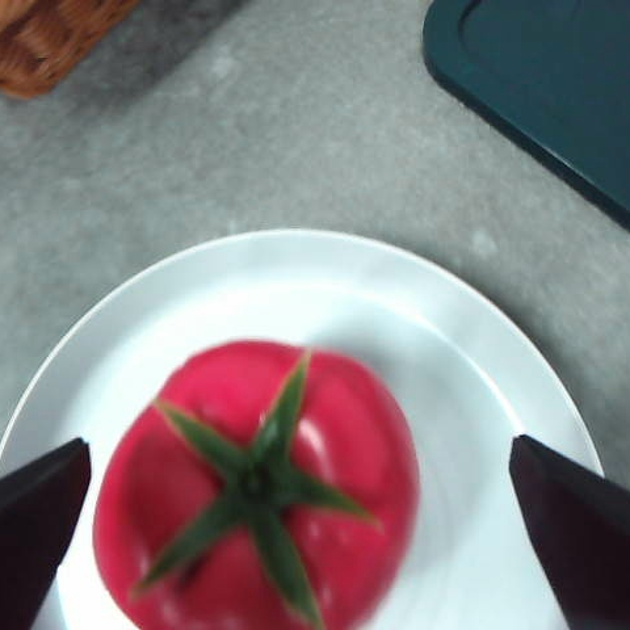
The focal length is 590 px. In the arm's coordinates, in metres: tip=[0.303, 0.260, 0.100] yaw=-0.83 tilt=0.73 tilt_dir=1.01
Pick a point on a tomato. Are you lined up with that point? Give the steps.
Tomato: at (259, 494)
Spot straight below the gripper: (315, 460)
Error right in the image ≈ -0.012 m
Error up in the image ≈ -0.007 m
Image right, in the arm's axes = (cos(yaw), sin(yaw)) = (cos(-0.83), sin(-0.83)) = (0.675, -0.738)
Image up, in the arm's axes = (-sin(yaw), cos(yaw)) = (0.738, 0.675)
Move = error right × image right + error up × image up = -0.012 × (0.675, -0.738) + (-0.007) × (0.738, 0.675) = (-0.013, 0.004) m
Goal = tip + move = (0.303, 0.260) + (-0.013, 0.004) = (0.290, 0.264) m
Distance to move = √((-0.013)² + 0.004²) = 0.014 m
Lined up (within 0.02 m)? 0.014 < 0.02, so yes
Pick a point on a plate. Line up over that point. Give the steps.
Plate: at (436, 340)
Spot straight below the gripper: (315, 460)
Error right in the image ≈ 0.029 m
Error up in the image ≈ 0.042 m
Image right, in the arm's axes = (cos(yaw), sin(yaw)) = (cos(-0.83), sin(-0.83)) = (0.675, -0.738)
Image up, in the arm's axes = (-sin(yaw), cos(yaw)) = (0.738, 0.675)
Move = error right × image right + error up × image up = 0.029 × (0.675, -0.738) + 0.042 × (0.738, 0.675) = (0.051, 0.007) m
Goal = tip + move = (0.303, 0.260) + (0.051, 0.007) = (0.354, 0.267) m
Distance to move = √(0.051² + 0.007²) = 0.051 m
Lined up already (within 0.02 m)? 0.051 ≥ 0.02, so no
